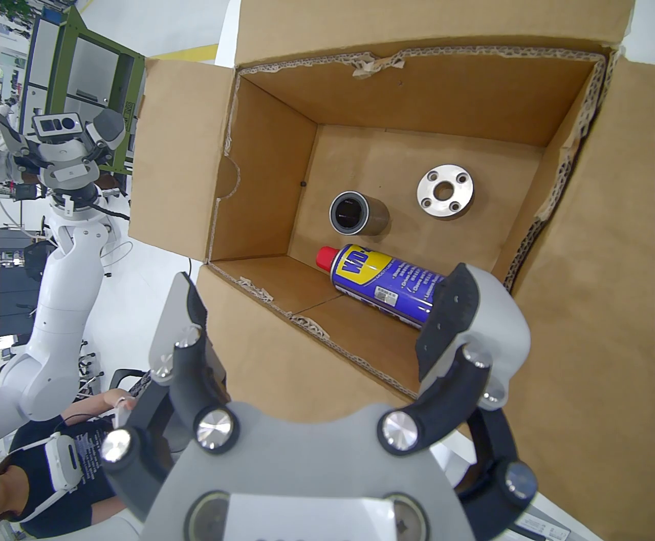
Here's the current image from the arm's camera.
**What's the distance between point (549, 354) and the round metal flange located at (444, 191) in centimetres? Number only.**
21.2

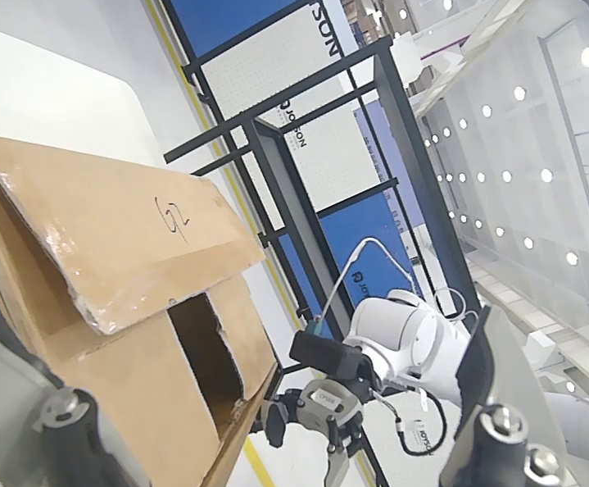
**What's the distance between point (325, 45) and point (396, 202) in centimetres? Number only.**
124.5

